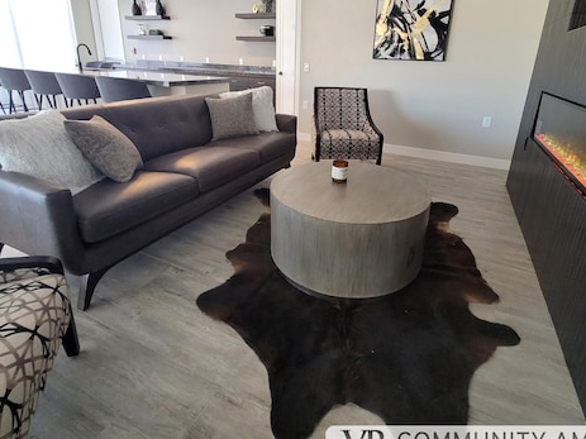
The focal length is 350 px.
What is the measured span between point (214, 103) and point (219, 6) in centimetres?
485

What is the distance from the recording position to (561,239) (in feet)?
5.96

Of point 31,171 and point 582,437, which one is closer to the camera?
point 582,437

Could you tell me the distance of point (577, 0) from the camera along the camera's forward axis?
2289mm

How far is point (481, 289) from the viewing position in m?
2.00

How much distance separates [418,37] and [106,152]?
367 cm

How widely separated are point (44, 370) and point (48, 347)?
0.07 metres

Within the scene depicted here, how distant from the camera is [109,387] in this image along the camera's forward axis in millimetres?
1452

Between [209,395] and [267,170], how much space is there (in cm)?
221

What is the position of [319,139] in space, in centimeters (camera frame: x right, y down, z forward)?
(28, -84, 363)

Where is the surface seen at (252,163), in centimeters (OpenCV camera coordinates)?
(-33, -48, 298)

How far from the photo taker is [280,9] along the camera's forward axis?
17.5 feet

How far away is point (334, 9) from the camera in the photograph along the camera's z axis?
4.37 m

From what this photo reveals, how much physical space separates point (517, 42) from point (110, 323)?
4515 millimetres

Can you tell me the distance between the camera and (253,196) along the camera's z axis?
332 centimetres

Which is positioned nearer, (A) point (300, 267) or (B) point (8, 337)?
(B) point (8, 337)

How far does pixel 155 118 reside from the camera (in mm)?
2800

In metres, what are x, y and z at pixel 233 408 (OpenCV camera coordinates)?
(-0.22, 0.70, 1.36)

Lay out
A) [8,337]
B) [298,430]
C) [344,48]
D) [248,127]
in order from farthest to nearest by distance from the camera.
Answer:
[344,48]
[248,127]
[298,430]
[8,337]

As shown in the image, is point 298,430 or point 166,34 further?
point 166,34

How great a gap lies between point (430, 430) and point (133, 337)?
51.5 inches

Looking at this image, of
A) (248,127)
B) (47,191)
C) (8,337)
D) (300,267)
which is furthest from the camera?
(248,127)

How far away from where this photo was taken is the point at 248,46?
6891 millimetres
